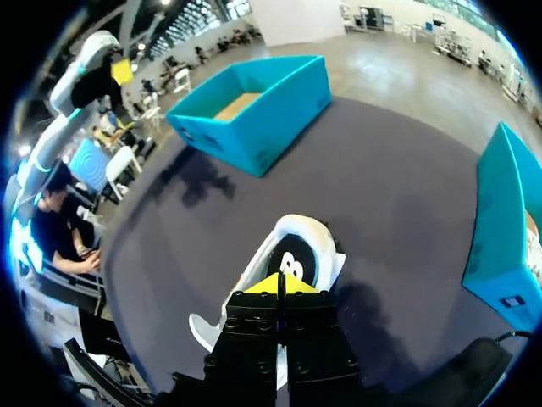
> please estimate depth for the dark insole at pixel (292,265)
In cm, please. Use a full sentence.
Relative to the camera, the dark insole at pixel (292,265) sits at a depth of 17.9 centimetres.
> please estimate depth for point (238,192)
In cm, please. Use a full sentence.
Relative to the camera, point (238,192) sits at a depth of 34.5 centimetres.
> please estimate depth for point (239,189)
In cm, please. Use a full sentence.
Relative to the camera, point (239,189) sits at a depth of 34.6 centimetres.
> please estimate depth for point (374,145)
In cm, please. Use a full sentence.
Relative to the camera, point (374,145) sits at a depth of 30.7 centimetres.
